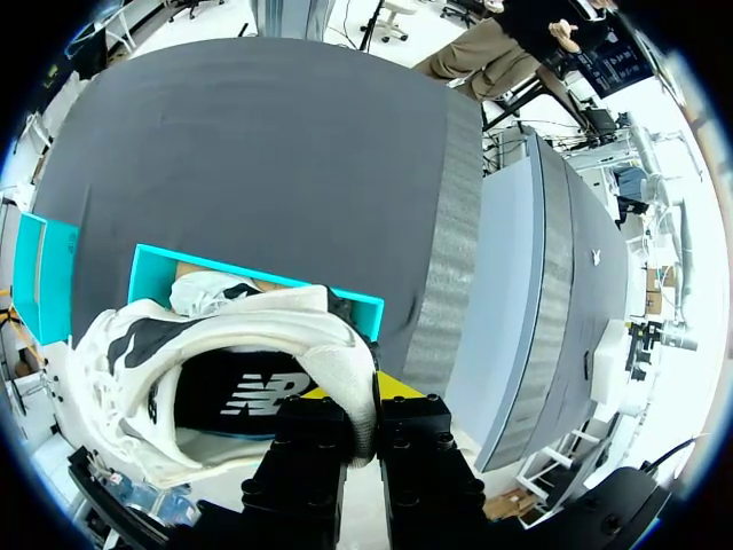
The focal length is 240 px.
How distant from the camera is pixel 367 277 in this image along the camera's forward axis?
17.95 inches

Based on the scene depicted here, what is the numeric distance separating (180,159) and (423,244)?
0.56m

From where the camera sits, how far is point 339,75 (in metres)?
0.44

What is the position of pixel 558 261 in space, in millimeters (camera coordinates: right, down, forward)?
(662, -66, 630)

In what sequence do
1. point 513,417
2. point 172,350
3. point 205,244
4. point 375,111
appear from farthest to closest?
point 513,417, point 375,111, point 205,244, point 172,350

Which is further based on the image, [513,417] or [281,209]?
[513,417]

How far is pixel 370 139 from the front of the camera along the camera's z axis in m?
0.46

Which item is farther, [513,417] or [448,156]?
[513,417]

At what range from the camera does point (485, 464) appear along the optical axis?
58.4cm

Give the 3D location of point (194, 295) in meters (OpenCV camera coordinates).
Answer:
(-0.268, 0.022, 0.313)

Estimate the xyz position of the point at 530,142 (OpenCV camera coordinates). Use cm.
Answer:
(65.1, -54.1, 66.3)

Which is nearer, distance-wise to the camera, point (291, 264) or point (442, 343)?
point (291, 264)

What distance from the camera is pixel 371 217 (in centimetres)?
45.8

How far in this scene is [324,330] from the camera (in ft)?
0.32

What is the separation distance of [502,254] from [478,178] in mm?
389

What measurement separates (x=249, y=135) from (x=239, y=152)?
0.146 feet

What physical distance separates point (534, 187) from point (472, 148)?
1.144 feet

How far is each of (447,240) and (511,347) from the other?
0.47 meters

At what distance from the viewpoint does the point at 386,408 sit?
3.23 inches

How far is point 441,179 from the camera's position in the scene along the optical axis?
50.0cm

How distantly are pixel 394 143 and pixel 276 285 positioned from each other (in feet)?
1.27

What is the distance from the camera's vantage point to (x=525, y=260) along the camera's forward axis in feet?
2.26

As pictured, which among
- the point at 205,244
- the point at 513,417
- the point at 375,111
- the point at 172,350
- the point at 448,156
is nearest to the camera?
the point at 172,350
